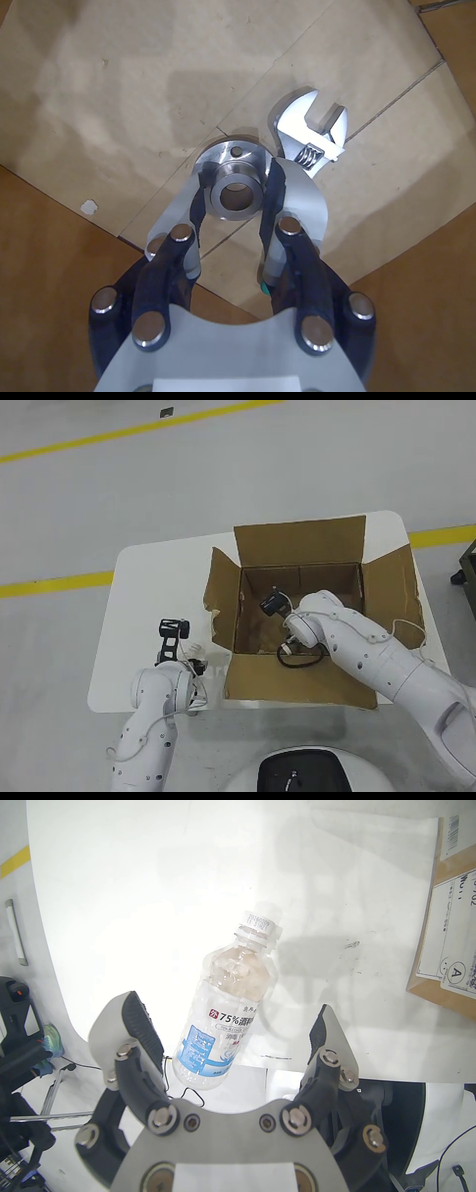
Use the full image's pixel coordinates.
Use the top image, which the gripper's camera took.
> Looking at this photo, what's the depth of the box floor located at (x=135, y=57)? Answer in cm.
10.5
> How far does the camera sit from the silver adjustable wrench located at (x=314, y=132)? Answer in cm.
12.0
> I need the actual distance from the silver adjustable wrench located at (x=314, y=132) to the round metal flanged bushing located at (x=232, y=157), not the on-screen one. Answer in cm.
4.7
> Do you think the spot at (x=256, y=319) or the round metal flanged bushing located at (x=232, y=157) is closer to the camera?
round metal flanged bushing located at (x=232, y=157)
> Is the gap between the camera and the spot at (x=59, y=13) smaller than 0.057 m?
No.
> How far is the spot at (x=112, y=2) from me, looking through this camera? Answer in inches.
3.6
